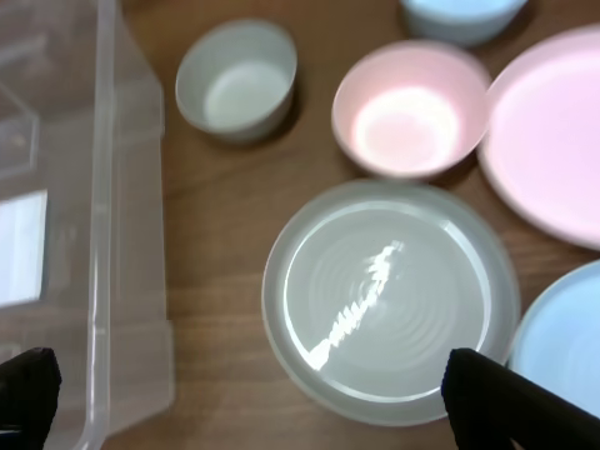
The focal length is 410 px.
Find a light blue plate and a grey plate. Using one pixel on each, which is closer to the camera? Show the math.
Light blue plate: at (599, 338), depth ≈ 27.8 cm
Grey plate: at (388, 300), depth ≈ 32.5 cm
Comparison: 27.8 < 32.5
Closer: light blue plate
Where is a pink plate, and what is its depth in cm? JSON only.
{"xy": [588, 125], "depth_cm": 32.4}
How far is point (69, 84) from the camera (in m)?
0.455
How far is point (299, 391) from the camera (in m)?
0.322
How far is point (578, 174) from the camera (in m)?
0.314
